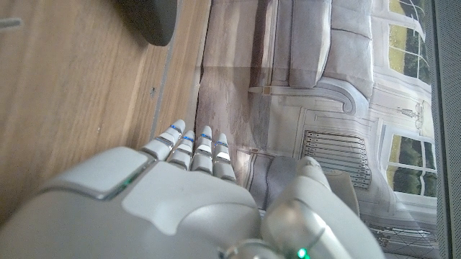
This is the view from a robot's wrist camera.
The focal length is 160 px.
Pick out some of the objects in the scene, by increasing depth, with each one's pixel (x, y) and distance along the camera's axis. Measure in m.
dark grey plastic object: [155, 19], 0.142 m
printed room backdrop: [344, 85], 0.472 m

